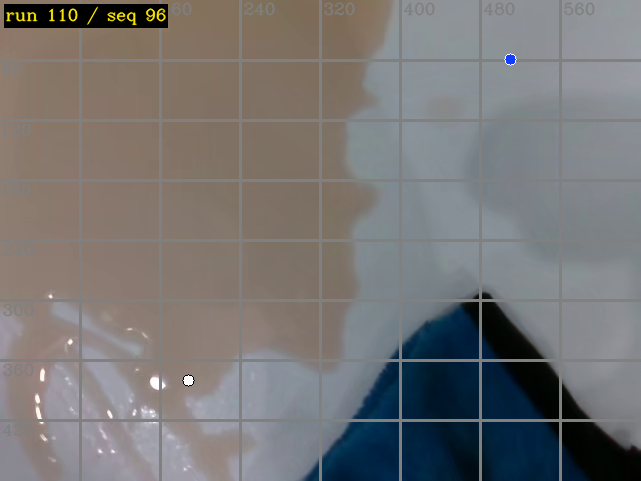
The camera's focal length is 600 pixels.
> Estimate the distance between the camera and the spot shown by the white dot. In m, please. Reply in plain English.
Approximately 0.189 m.
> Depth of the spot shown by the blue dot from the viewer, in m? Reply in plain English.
Close to 0.185 m.
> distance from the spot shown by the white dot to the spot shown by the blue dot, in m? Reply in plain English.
It comes to 0.139 m.
